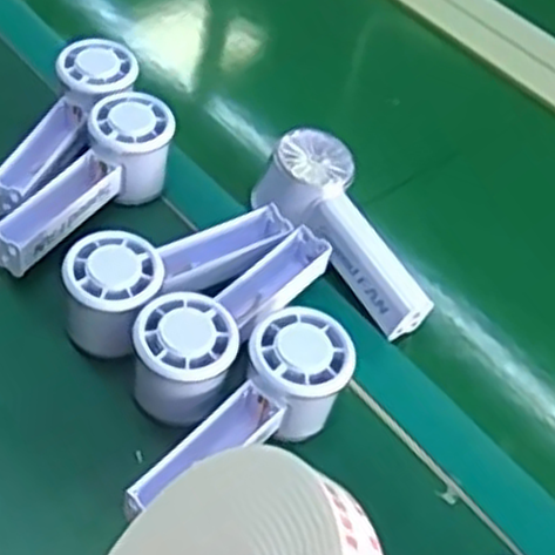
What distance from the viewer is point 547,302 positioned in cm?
153.3

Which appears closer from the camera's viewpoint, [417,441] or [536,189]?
[417,441]

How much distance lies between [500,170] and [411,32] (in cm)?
29.3

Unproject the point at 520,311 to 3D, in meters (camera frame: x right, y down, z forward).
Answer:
(0.409, 0.057, 1.581)

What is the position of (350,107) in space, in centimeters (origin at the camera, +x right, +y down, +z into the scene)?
(14.1, -33.9, 179.2)

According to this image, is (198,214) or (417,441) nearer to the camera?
(417,441)

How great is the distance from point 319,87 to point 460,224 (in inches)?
16.44

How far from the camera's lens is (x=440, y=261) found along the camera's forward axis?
1687mm

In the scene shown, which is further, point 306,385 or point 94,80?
point 94,80

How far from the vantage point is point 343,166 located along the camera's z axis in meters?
0.621

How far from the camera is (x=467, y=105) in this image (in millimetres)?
1547

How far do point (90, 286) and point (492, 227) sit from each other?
119.9 centimetres

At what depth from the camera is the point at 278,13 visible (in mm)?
1767

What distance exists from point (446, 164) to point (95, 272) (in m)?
1.200

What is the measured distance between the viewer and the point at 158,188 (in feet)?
2.056

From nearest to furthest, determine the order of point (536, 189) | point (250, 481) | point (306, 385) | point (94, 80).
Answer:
point (250, 481) → point (306, 385) → point (94, 80) → point (536, 189)

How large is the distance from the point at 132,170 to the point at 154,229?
0.200ft

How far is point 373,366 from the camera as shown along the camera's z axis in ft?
1.852

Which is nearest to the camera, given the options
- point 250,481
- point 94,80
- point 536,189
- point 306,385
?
point 250,481

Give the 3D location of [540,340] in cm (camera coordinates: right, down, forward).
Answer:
(43.7, 10.5, 156.6)

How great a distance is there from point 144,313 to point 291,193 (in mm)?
160

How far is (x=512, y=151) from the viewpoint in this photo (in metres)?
1.531

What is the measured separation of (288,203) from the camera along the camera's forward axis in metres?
0.608
